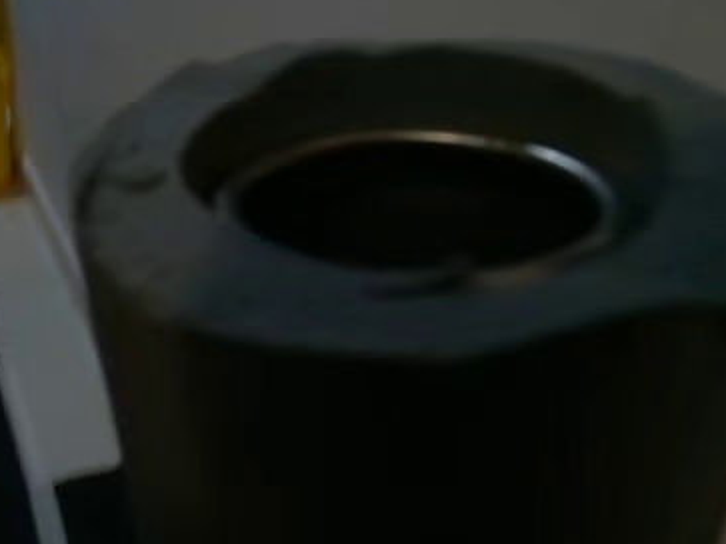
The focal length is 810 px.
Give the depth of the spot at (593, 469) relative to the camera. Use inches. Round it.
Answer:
3 inches from the camera.
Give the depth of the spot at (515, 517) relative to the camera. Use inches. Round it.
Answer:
3 inches from the camera.
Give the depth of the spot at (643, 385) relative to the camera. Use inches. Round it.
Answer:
3 inches from the camera.
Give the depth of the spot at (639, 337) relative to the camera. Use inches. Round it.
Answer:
3 inches from the camera.
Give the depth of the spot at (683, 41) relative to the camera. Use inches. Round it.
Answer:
12 inches from the camera.
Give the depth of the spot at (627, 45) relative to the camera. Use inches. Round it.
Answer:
13 inches from the camera.
